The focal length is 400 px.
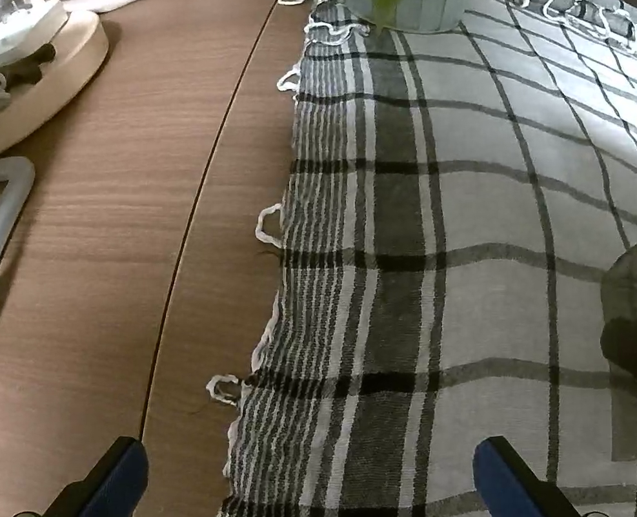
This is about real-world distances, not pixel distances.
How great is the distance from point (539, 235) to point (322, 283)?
0.364 feet

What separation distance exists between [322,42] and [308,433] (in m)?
0.248

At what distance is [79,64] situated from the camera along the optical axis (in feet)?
0.762

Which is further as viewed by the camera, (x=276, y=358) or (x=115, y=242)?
(x=115, y=242)

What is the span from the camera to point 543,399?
0.139m

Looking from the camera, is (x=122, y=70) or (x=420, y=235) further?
(x=122, y=70)

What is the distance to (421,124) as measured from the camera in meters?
0.209

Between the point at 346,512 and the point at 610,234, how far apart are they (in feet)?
0.649

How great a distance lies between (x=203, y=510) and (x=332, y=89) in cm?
22.6

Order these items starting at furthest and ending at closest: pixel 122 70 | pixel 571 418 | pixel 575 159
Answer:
pixel 122 70 > pixel 575 159 > pixel 571 418

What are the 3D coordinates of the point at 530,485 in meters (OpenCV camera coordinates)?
(0.051, 0.050, 0.072)

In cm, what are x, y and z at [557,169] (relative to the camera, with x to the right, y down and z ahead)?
(13.9, -5.8, 19.9)

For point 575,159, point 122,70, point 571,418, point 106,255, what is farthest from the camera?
point 122,70

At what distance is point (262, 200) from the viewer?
0.622 ft

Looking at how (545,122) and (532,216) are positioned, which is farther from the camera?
(545,122)

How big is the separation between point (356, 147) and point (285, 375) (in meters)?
0.119

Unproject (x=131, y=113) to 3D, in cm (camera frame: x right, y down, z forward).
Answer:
(-12.0, -10.0, 23.0)

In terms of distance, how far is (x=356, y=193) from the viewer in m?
0.183

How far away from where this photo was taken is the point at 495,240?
17.3 centimetres

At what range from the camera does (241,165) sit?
0.201 meters

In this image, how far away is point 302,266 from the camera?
0.550ft

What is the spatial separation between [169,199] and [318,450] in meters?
0.140

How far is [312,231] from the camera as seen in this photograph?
0.576 ft
